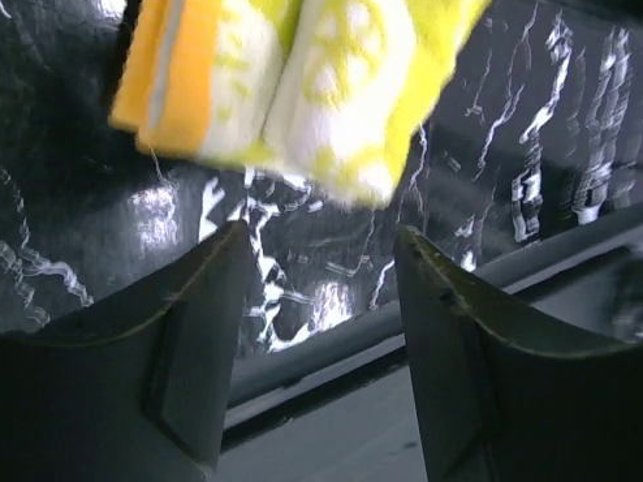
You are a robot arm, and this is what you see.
Question: What forward distance along the tool axis separates the fingertips from the yellow towel seen at (205,104) (centimeters)? Reply in plain English.
Answer: Measured along the approach axis, the fingertips are short of the yellow towel seen at (205,104) by 2.6 centimeters.

Question: Operator question: is the yellow towel seen at (205,104) to the gripper's left in this view? (Y/N)
Answer: Y

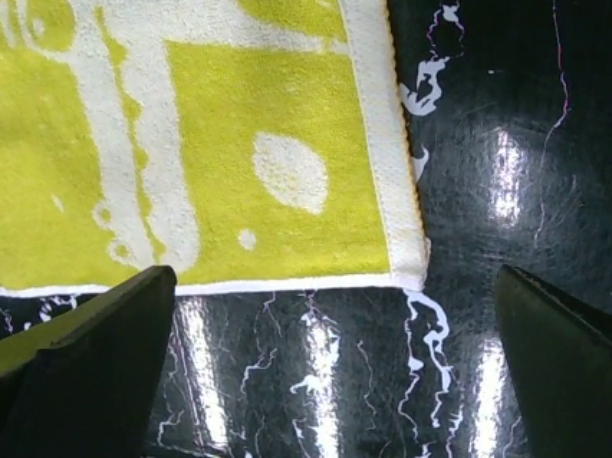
Question: What forward distance along the tool axis separates the fingertips from the towel seen at (134,52) (centimeters)? Reply in plain English.
Answer: Measured along the approach axis, the fingertips are short of the towel seen at (134,52) by 11.0 centimeters.

Question: Operator question: is the towel seen at (134,52) to the gripper's left in this view? (Y/N)
Answer: Y

